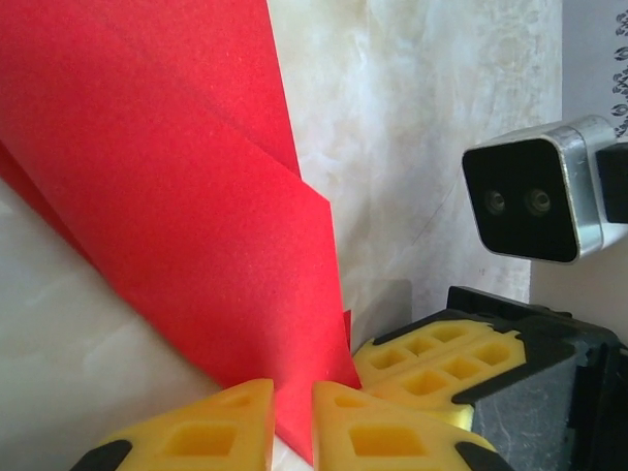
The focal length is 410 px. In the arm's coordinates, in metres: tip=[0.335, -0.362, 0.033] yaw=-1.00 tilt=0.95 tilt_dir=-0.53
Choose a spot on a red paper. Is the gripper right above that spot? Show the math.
Red paper: pixel (135, 116)
Where the gripper would land: (245, 382)
Error right in the image: about -0.030 m
Error up in the image: about 0.061 m
Image right, in the arm's axes = (cos(yaw), sin(yaw)) = (cos(-1.00), sin(-1.00)) = (0.540, -0.841)
Image up, in the arm's axes = (-sin(yaw), cos(yaw)) = (0.841, 0.540)
Move = error right * image right + error up * image up = -0.030 * (0.540, -0.841) + 0.061 * (0.841, 0.540) = (0.035, 0.058) m
Goal = tip + move = (0.335, -0.362) + (0.035, 0.058) = (0.370, -0.304) m
Distance to move = sqrt(0.035^2 + 0.058^2) = 0.068 m
Lined up (within 0.02 m)? 0.068 >= 0.02, so no
